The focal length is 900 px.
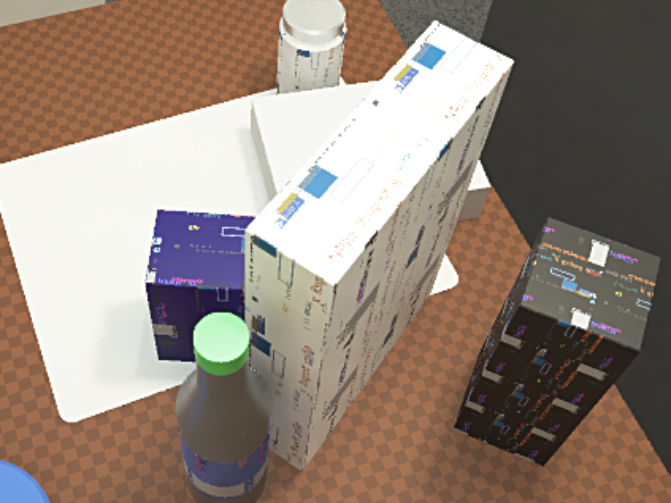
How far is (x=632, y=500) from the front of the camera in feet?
2.288

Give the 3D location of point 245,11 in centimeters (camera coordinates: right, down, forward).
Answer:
(-9.6, -25.4, 94.3)

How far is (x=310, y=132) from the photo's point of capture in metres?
0.798

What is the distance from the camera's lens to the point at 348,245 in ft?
1.501

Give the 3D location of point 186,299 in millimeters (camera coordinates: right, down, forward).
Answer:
(-106, 34, 634)

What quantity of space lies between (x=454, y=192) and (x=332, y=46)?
25.0 cm

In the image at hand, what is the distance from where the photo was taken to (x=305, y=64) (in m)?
0.803

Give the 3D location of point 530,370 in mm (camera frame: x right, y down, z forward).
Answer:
(128, 78, 598)

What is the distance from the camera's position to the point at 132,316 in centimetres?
73.9

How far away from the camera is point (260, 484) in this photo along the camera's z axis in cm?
64.9

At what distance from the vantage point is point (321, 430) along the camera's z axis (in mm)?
656

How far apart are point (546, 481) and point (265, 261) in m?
0.348

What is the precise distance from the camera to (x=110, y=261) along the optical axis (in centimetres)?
76.5

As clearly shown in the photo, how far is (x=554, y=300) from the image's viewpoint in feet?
1.794
